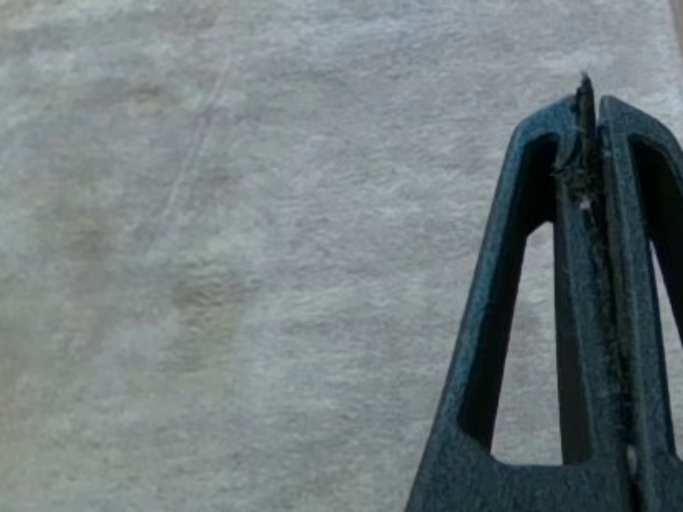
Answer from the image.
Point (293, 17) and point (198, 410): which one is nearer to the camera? point (198, 410)
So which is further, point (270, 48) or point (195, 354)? point (270, 48)
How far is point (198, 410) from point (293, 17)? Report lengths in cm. 43.3
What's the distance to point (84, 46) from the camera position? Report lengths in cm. 112.1
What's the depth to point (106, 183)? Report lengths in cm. 101.3
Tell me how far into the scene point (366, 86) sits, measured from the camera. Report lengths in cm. 101.9
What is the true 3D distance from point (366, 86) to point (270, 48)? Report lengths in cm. 11.7
